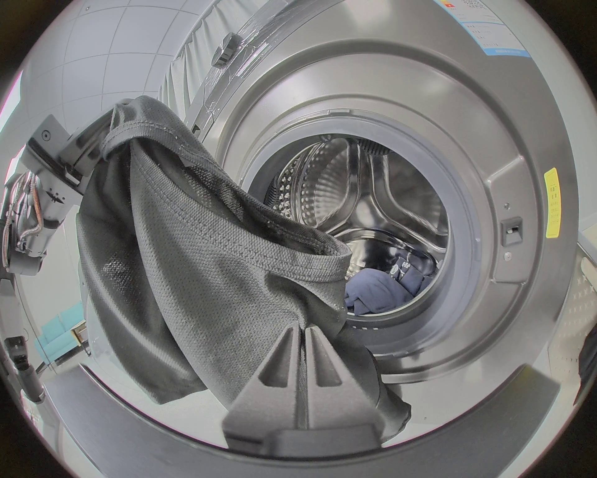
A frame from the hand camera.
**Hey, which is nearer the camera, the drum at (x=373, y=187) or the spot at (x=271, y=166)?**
spot at (x=271, y=166)

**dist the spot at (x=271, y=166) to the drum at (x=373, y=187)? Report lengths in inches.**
10.9

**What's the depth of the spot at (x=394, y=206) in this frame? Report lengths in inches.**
14.0

